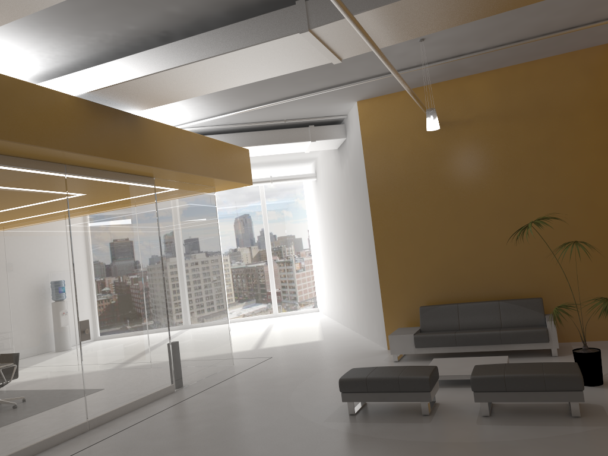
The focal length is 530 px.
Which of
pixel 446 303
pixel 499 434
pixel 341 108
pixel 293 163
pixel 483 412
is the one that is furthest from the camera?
pixel 293 163

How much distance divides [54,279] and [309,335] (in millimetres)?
6927

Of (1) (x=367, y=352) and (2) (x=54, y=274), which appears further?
(1) (x=367, y=352)

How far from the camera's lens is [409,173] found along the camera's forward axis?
9206 millimetres

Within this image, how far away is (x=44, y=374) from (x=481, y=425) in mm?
4712

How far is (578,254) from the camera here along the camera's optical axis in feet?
26.8

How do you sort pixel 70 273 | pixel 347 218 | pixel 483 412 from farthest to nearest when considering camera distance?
pixel 347 218
pixel 70 273
pixel 483 412

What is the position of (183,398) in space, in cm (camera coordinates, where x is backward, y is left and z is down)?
(-746, 170, 242)

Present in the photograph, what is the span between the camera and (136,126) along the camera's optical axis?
7.17 metres

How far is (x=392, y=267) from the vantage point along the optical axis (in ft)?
30.5

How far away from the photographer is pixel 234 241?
56.2 feet

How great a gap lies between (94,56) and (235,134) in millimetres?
4209

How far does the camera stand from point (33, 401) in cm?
577

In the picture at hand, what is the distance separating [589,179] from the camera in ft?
26.7

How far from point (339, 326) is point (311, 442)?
26.7 feet

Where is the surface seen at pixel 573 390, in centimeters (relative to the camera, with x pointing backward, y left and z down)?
(-490, -250, 151)

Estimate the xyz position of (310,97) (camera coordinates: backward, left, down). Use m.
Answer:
(-9.01, -0.11, -2.24)

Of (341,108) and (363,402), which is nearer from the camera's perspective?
(363,402)

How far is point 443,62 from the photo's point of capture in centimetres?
790

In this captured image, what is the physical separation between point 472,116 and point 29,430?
7.71 meters

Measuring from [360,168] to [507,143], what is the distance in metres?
2.60

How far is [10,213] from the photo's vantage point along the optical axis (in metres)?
5.81

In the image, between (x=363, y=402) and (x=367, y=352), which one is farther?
(x=367, y=352)
